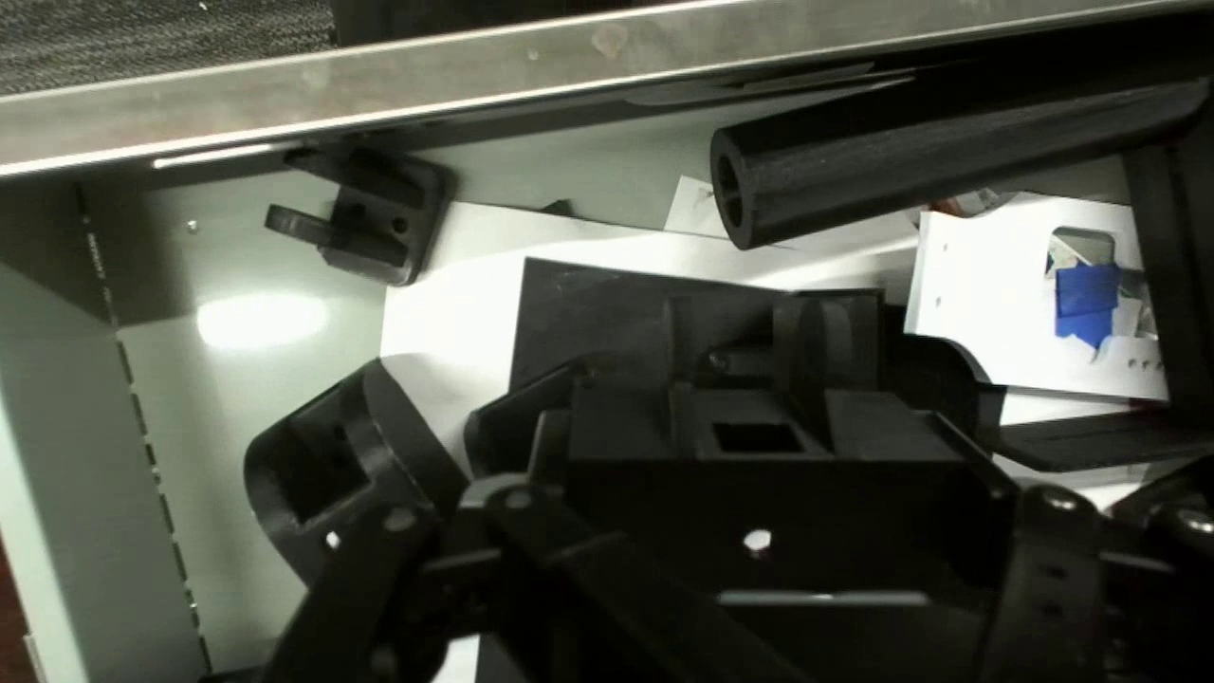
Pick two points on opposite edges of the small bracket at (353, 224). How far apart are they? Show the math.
Physical size ~ 4.0 cm
Opposite edges: (340, 268), (377, 150)
Size in the image = sqrt((377 - 340)**2 + (268 - 150)**2) = 124 px
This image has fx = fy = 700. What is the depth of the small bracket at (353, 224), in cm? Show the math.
Distance from the camera = focal length * physical size / size in the image = 700 * 4.0 / 124 = 22.6 cm
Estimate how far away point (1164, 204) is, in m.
0.243
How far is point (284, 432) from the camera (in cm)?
22.4
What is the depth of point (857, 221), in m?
0.228
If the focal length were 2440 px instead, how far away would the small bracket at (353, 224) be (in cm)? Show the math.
Distance from the camera = focal length * physical size / size in the image = 2440 * 4.0 / 124 = 78.7 cm
